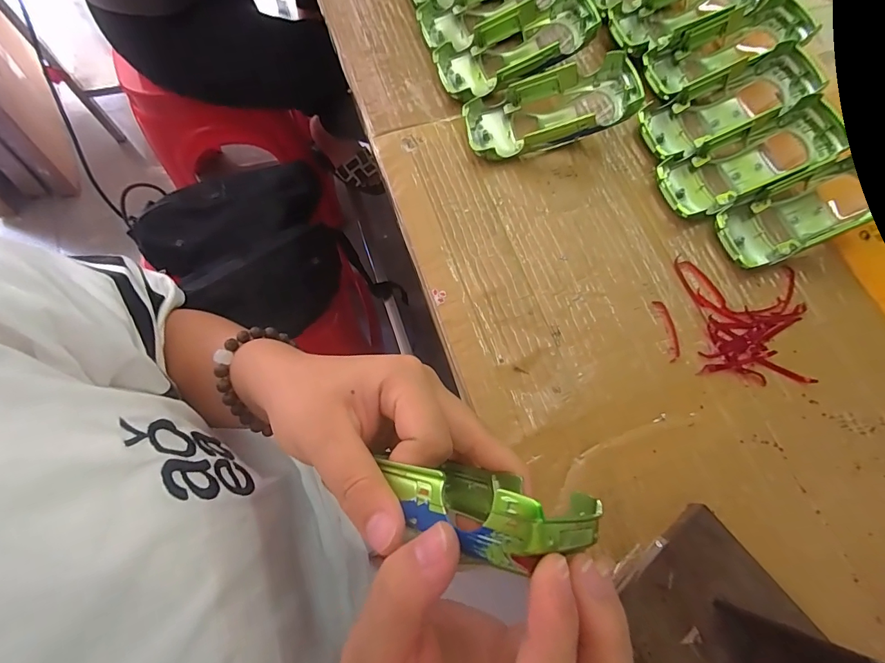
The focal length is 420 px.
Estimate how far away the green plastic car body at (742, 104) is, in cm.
34.9
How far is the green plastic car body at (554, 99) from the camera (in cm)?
33.2
